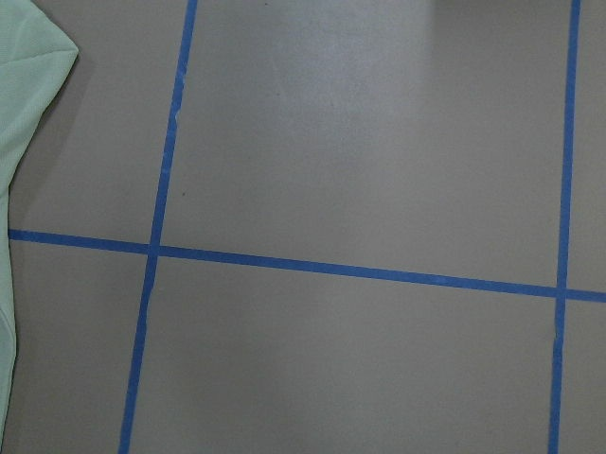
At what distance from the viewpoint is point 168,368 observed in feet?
1.349

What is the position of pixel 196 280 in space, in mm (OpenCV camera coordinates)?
(-103, 53, 421)

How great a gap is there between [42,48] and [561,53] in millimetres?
527

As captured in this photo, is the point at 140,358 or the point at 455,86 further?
the point at 455,86

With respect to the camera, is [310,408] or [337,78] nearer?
[310,408]

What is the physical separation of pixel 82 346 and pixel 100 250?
0.092m

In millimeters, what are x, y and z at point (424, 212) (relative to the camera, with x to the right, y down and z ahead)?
(120, -13, 435)

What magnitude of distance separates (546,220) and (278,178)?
27.1cm

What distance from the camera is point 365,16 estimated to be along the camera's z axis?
45.5cm

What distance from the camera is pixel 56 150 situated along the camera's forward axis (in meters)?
0.429

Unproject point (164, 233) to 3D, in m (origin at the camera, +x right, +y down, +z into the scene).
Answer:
(-0.136, 0.007, 0.424)

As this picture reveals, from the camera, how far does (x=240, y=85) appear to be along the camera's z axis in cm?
44.3

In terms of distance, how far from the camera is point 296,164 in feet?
1.431

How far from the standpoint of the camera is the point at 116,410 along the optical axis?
1.330 ft

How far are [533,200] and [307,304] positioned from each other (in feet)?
0.820

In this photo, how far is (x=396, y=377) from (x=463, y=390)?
6.6 cm

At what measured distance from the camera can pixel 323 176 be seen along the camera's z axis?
17.15 inches

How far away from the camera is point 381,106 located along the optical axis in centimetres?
44.5

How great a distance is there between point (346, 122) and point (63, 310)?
1.076ft

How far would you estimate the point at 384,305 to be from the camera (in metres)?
0.424
